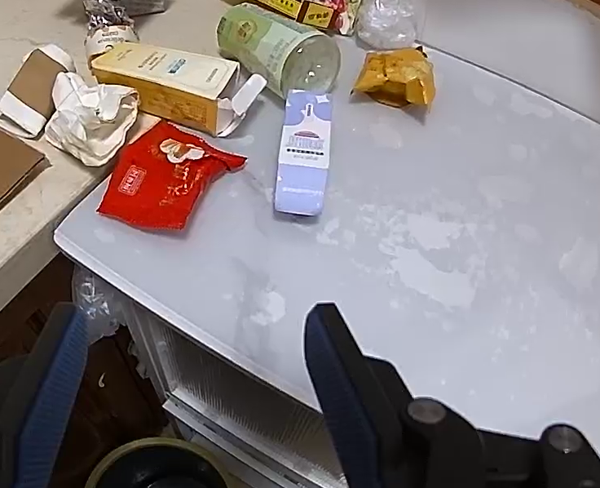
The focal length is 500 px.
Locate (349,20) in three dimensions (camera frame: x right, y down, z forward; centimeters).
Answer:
(6.0, -23.3, 49.2)

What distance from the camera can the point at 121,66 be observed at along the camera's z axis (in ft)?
1.208

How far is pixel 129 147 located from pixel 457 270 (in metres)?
0.260

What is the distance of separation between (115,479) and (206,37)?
70.6 centimetres

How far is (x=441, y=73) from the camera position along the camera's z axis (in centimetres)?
47.8

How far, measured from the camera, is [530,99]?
0.467m

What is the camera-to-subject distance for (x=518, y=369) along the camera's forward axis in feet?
0.974

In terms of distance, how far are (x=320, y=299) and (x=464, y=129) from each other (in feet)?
0.728

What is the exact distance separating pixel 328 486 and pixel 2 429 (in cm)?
53.2

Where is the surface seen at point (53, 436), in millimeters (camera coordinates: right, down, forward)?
(-46, 39, 84)

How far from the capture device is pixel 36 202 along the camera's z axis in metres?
0.332

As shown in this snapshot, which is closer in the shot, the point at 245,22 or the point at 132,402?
the point at 245,22

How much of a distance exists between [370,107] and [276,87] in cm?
9.2

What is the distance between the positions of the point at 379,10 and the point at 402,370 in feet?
1.128

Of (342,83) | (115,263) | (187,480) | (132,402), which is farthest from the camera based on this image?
(187,480)

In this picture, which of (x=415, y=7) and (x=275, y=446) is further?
(x=275, y=446)

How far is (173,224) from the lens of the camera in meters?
0.317

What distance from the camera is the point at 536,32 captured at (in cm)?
43.0

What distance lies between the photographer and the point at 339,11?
48.6 cm

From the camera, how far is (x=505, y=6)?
0.428 m

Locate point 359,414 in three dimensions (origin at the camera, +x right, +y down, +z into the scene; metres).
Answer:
(0.012, 0.031, 0.088)

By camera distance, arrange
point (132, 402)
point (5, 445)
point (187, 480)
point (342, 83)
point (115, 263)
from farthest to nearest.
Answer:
1. point (187, 480)
2. point (132, 402)
3. point (342, 83)
4. point (115, 263)
5. point (5, 445)
